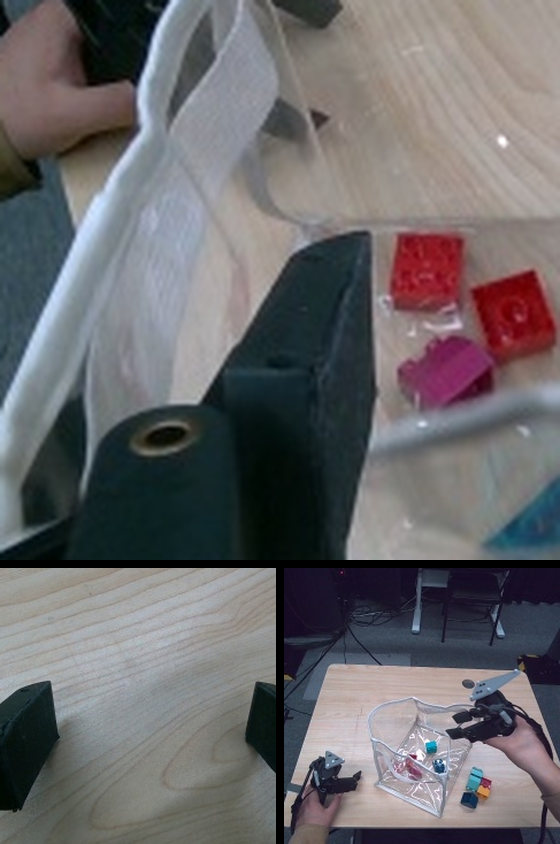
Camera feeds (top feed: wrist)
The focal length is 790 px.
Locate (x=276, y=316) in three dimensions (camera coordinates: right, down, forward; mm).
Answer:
(0, 4, 83)

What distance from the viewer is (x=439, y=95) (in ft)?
1.354

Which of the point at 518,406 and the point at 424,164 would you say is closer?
the point at 518,406

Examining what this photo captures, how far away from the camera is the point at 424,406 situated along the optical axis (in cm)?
31.7

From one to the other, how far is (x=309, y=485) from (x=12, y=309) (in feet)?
4.063

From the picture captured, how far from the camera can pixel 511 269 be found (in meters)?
0.360

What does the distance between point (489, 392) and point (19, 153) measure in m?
0.269

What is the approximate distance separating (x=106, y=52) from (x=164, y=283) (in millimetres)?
187

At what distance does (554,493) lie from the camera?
0.305 metres

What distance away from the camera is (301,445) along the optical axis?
7.3 centimetres

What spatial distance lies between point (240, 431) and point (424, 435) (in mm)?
279

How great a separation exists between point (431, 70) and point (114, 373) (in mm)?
272

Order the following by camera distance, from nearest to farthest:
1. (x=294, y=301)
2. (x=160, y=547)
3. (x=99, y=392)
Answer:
(x=160, y=547) → (x=294, y=301) → (x=99, y=392)

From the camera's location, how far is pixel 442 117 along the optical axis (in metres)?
0.406

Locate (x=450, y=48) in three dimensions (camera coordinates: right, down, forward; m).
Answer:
(0.094, -0.129, 0.424)

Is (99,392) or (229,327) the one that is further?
(229,327)

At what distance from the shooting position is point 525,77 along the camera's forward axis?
40.2 cm

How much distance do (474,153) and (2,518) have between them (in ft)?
1.022

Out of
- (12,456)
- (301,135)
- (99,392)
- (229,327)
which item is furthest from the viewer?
(301,135)

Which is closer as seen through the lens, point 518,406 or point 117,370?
point 117,370

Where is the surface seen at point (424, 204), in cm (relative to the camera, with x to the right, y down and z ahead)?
(7.2, -3.8, 38.8)

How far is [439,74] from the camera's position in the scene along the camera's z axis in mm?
419

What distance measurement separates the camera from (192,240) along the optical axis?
25.6 centimetres
